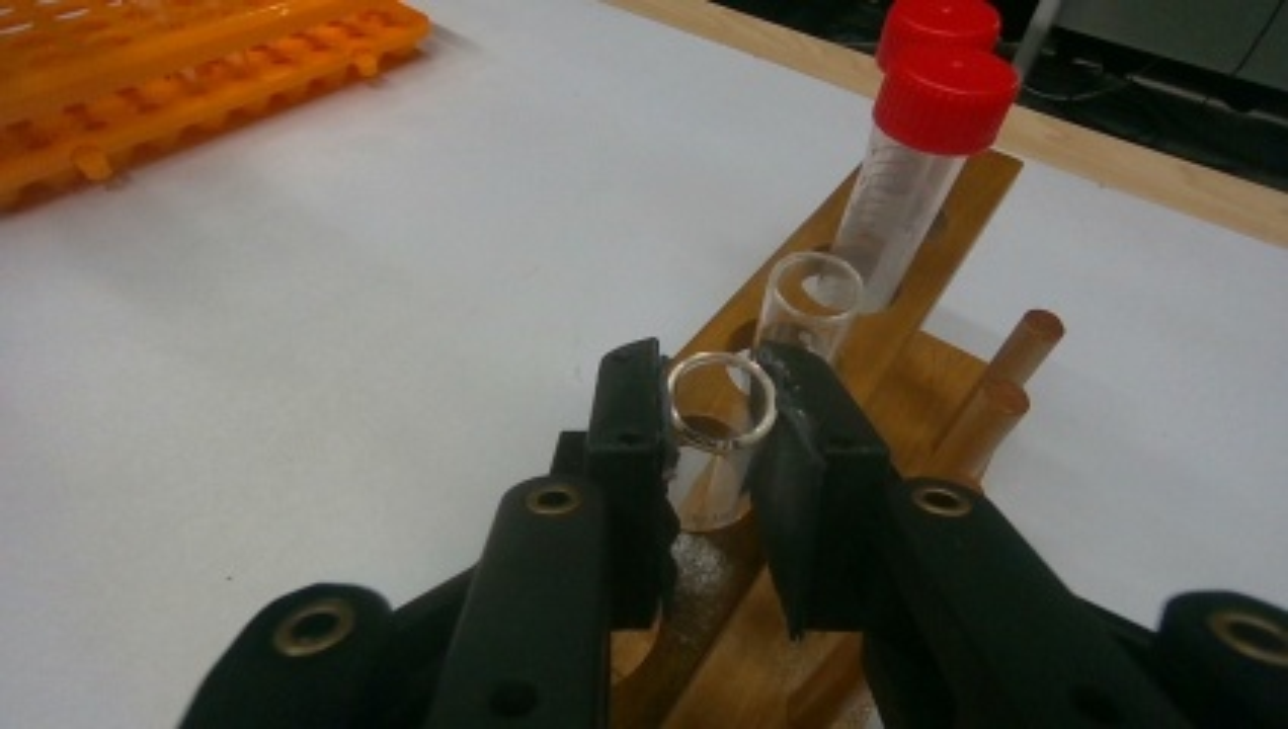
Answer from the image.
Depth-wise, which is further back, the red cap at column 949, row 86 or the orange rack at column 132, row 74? the orange rack
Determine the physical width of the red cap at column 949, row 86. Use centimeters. approx. 1.9 cm
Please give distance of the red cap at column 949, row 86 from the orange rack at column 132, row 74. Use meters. approx. 0.326 m
